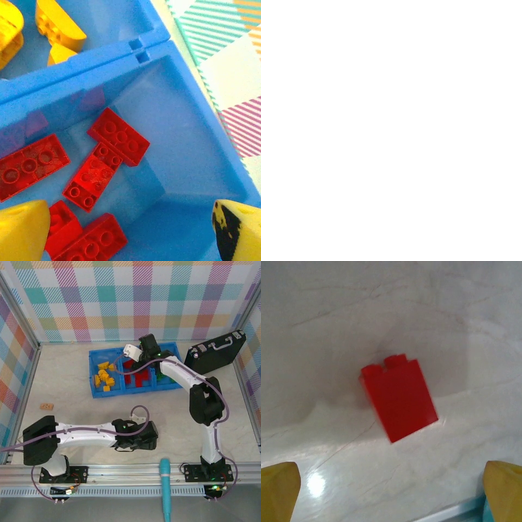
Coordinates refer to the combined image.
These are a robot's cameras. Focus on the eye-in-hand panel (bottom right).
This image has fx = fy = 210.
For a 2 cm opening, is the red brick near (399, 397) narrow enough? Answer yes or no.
no
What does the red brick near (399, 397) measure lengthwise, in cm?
4.7 cm
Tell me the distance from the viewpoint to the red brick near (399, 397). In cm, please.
11.8 cm
